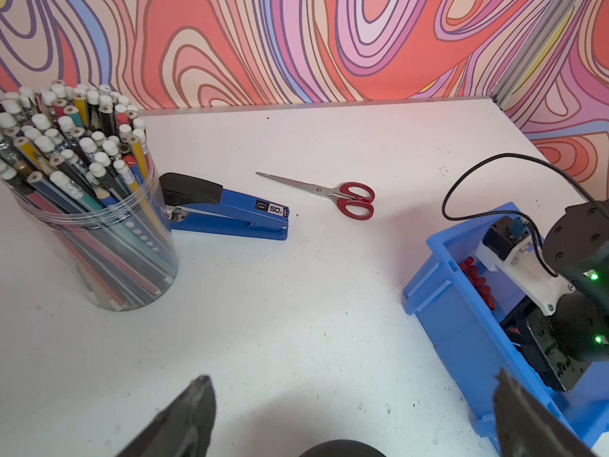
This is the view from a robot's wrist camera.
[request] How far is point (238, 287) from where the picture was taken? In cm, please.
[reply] I'd say 38.4 cm.
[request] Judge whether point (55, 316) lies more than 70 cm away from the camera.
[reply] No.
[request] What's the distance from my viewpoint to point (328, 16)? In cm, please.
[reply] Estimated at 50.7 cm.
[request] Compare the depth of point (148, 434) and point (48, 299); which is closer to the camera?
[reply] Point (148, 434), I think.
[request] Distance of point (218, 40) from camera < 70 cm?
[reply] Yes.
